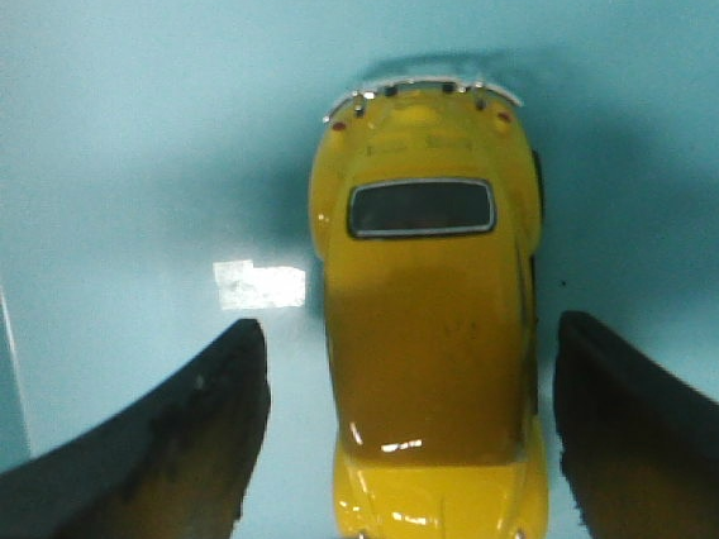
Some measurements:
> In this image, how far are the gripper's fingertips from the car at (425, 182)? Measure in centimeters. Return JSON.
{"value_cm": 4.0}
